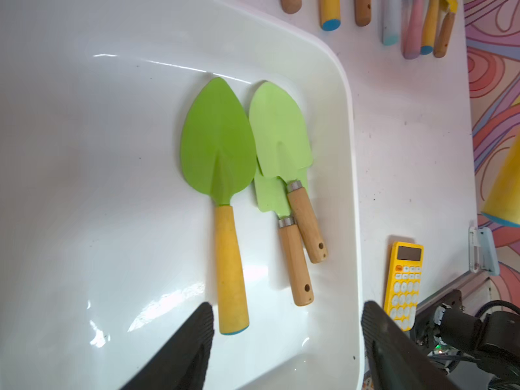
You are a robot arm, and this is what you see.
- does the yellow handle near (231, 283) fall within 8 inches of gripper tips
Return a boolean.
- true
- Say the move that gets the fingers lined up with the shovel near (218, 148).
- 2.6 inches left, then 1.2 inches up
- How much farther forward along the gripper's pointing direction is the calculator than the fingertips?
- 7.3 inches
- How far do I shift left or right to line up with the calculator?
- 7.3 inches right
- How far should I advance the hand so its fingertips are level with the shovel near (218, 148)?
- 5.5 inches
